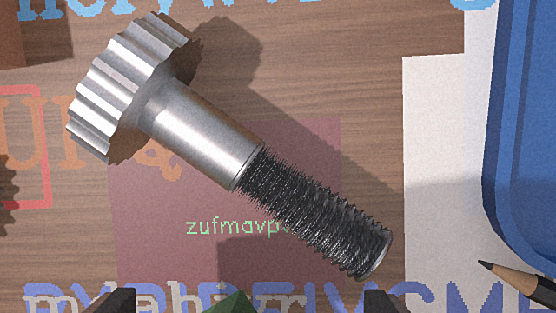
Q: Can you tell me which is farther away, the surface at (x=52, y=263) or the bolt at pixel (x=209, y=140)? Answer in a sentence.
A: From the camera's viewpoint, the farther of the surface at (x=52, y=263) and the bolt at pixel (x=209, y=140) is the surface at (x=52, y=263).
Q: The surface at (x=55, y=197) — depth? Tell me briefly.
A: The depth of the surface at (x=55, y=197) is 0.184 m.
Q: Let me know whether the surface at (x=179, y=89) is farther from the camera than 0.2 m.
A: nope
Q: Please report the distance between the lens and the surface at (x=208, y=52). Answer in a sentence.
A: The camera sees the surface at (x=208, y=52) at a depth of 0.170 m.
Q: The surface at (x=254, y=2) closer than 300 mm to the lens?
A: yep
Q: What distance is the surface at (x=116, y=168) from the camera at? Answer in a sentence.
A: Seen from the camera, the surface at (x=116, y=168) lies at a depth of 0.180 m.
